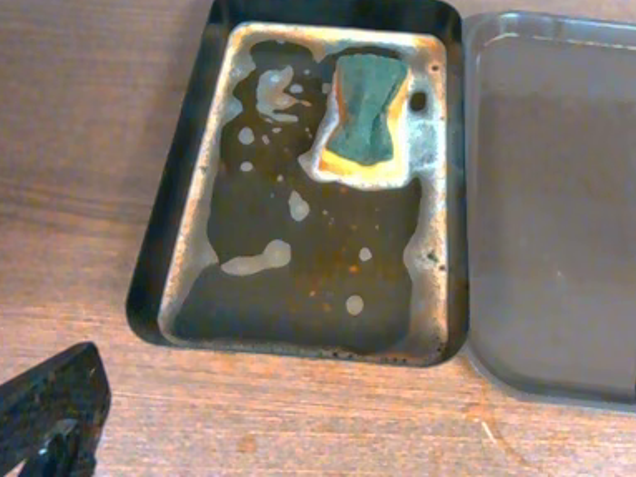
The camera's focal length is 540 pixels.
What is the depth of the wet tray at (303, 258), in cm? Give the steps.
True span: about 19.6 cm
Opposite edges: (168, 161), (462, 185)
Span in the image = sqrt((462 - 168)^2 + (185 - 161)^2) = 295 px
Depth = focal length * true span / span in the image = 540 * 19.6 / 295 = 35.9 cm
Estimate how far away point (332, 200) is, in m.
0.362
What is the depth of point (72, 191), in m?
0.359
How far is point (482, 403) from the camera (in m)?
0.308
